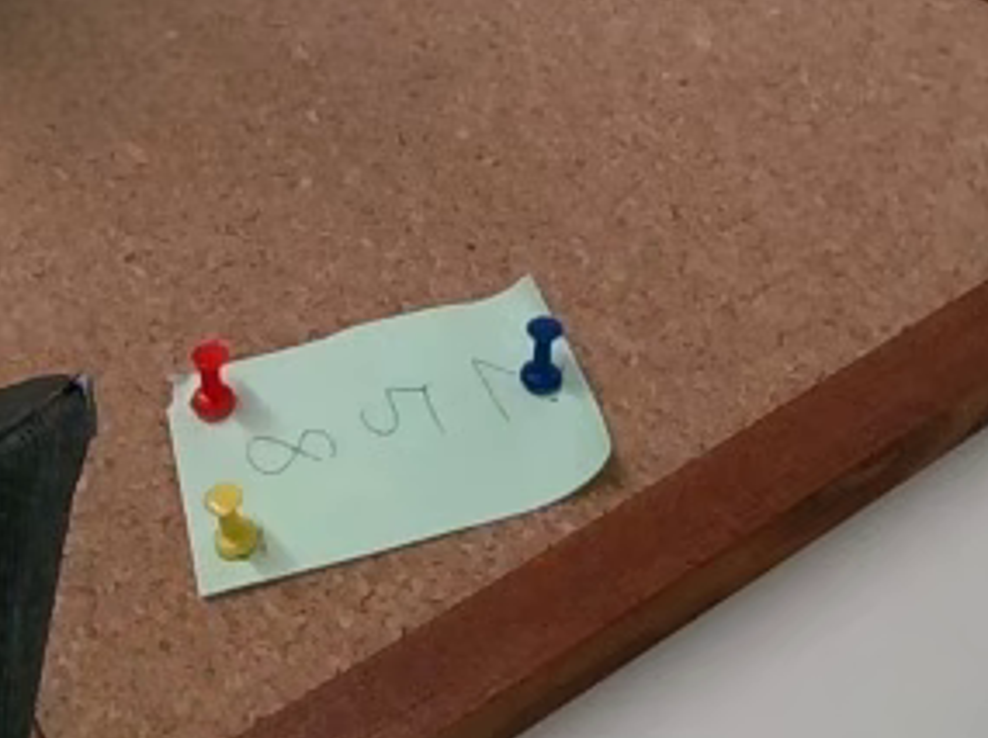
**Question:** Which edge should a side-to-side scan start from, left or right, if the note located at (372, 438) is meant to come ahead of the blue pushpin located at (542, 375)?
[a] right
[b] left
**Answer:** [b]

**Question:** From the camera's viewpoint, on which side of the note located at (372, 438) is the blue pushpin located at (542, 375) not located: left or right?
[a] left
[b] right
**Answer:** [a]

